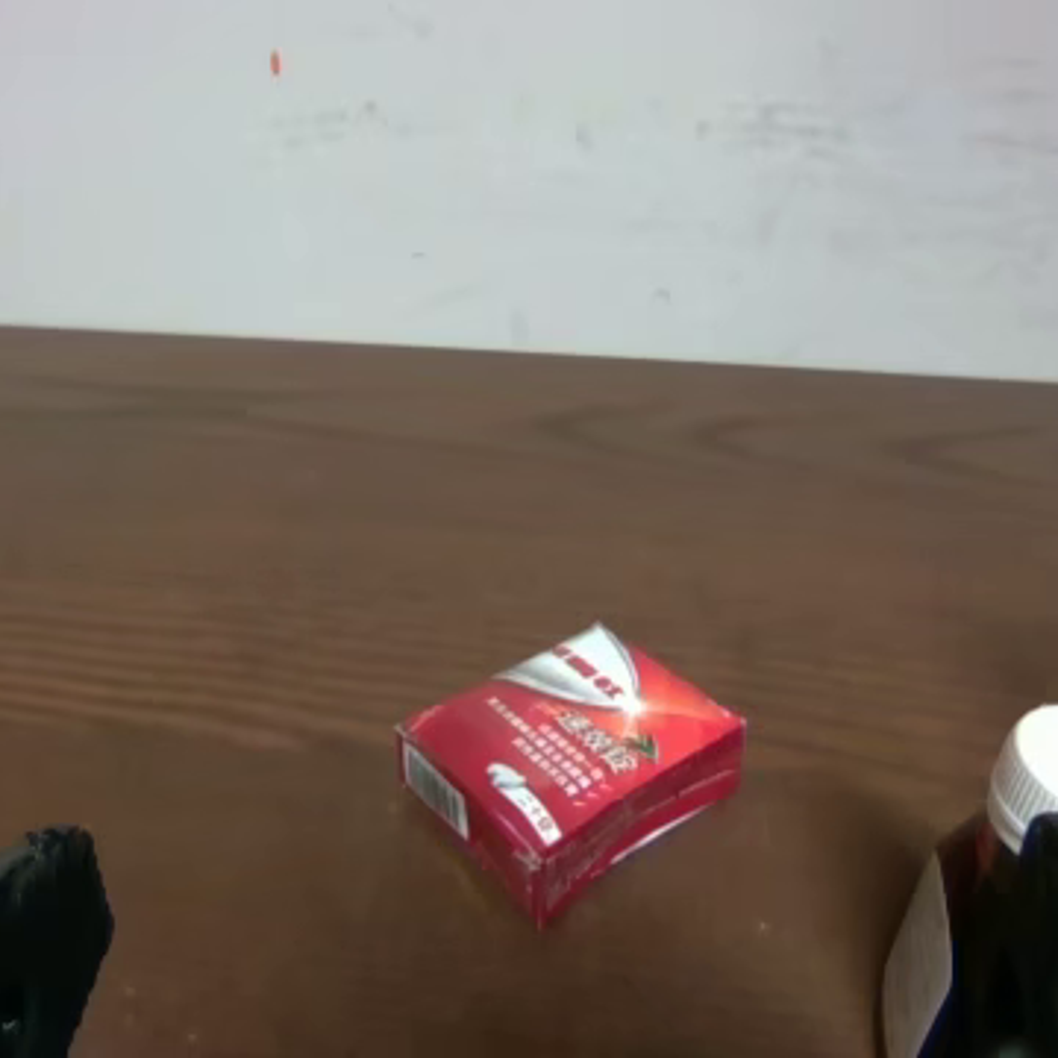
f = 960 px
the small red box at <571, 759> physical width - 86 mm
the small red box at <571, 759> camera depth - 280 mm
